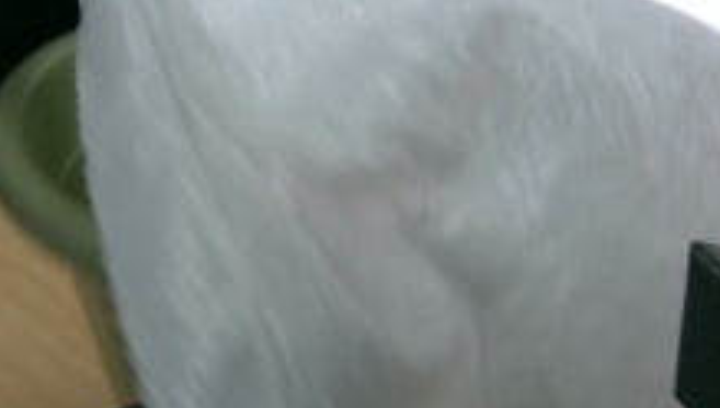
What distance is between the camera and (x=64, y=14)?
1.28 meters

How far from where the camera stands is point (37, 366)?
39.8cm

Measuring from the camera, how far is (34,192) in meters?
0.17

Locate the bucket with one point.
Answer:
[41,133]

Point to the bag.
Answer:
[419,271]

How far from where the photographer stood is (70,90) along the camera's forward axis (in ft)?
0.79

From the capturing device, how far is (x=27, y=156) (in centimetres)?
18.8

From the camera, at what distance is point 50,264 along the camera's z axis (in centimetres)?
47.9

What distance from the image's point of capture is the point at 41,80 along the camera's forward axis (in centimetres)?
22.5
